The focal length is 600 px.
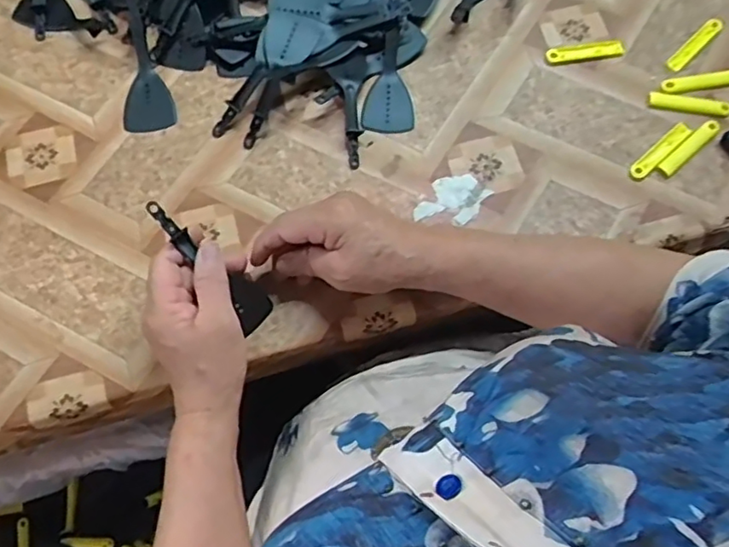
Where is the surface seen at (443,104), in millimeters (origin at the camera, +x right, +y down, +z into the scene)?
(73, -158, 559)

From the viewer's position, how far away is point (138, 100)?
1.841 feet

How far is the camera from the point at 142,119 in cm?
55.5

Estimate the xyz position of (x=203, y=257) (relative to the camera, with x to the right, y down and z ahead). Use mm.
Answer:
(-121, -12, 443)

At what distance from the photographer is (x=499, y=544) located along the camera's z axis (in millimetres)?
245

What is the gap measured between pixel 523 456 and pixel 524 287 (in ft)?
0.66

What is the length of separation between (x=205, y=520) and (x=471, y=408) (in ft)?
0.67

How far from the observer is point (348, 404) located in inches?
17.55

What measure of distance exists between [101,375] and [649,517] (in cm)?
40.8

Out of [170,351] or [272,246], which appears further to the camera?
[272,246]

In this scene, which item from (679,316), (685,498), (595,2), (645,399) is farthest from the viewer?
(595,2)

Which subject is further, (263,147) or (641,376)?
(263,147)

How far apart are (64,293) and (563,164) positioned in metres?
0.45

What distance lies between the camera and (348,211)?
1.485ft

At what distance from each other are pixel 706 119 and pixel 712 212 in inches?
3.40

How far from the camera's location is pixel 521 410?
0.30 metres

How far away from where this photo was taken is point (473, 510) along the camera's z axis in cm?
26.7

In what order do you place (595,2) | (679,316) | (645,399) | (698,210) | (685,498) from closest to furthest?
(685,498), (645,399), (679,316), (698,210), (595,2)

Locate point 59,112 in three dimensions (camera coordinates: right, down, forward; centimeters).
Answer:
(-29.0, -15.3, 55.6)

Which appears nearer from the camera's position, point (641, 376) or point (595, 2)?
point (641, 376)

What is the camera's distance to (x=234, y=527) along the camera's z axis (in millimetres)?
411

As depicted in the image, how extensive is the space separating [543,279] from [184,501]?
0.30 meters

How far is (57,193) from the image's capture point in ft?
1.75
